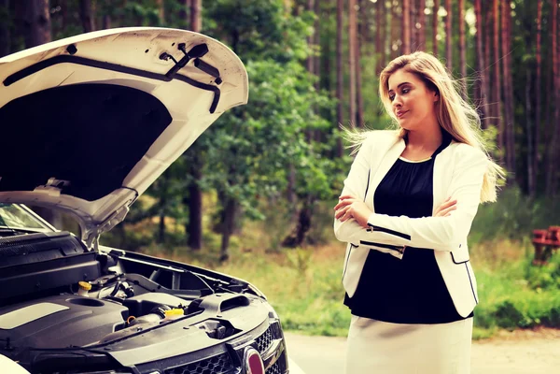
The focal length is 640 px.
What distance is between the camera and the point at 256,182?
1216 centimetres

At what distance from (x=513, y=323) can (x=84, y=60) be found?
19.6ft

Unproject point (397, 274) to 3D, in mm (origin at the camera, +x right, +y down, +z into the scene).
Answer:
(476, 355, 2619)

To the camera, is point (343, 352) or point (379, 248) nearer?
point (379, 248)

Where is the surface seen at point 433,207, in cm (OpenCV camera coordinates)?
(63, 8, 265)

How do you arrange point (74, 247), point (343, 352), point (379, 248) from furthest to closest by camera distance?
point (343, 352)
point (74, 247)
point (379, 248)

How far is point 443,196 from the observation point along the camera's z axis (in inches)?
105

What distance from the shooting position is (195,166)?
39.1 feet

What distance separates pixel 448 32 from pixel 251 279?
453 inches

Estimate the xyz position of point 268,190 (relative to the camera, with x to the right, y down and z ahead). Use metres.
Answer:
(-0.22, 0.06, 11.95)

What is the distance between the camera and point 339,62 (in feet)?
76.5

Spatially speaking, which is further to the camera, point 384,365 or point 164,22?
point 164,22

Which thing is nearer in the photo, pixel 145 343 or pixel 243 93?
pixel 145 343

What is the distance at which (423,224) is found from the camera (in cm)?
251

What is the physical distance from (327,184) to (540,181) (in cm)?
1477

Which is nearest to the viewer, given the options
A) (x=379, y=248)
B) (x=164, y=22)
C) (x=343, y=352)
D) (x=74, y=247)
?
(x=379, y=248)

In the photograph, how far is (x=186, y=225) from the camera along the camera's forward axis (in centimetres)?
1398

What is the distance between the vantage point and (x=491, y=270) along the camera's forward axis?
10.0 metres

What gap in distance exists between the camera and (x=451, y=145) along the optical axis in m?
2.76

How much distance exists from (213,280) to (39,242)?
3.40 ft

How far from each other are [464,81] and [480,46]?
60.9 feet

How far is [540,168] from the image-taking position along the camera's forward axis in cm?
2547

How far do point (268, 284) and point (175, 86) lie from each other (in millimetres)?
6404
